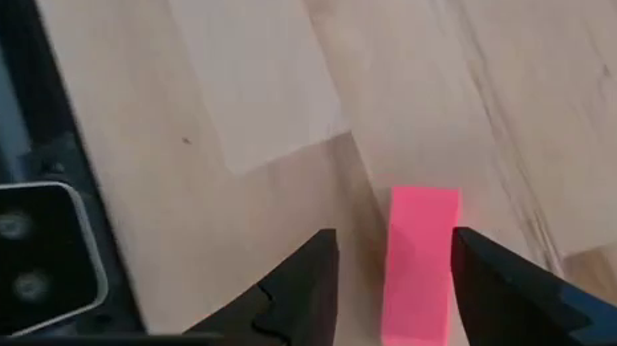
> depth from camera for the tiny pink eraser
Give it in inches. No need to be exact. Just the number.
5
